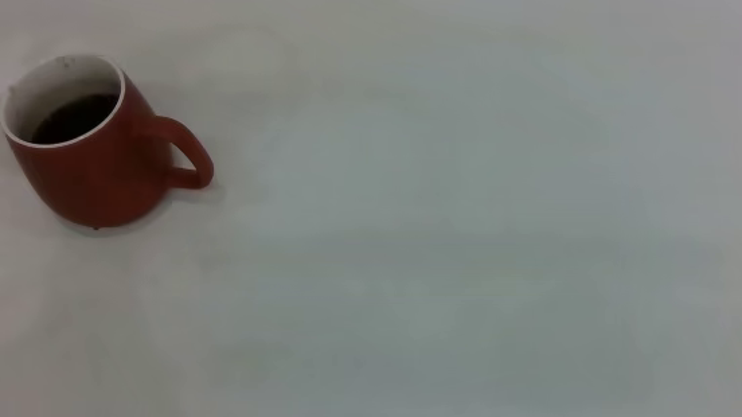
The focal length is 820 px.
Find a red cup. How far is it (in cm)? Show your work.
Location: (88, 145)
Edge pixels: (30, 181), (151, 108)
Size in the image = sqrt((151 - 30)**2 + (181 - 108)**2) = 141 px
True size ~ 8.9 cm
Distance = focal length * true size / size in the image = 820 * 8.9 / 141 = 51.8 cm
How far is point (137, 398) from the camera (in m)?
0.507
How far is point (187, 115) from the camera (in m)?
0.614
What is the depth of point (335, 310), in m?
0.534
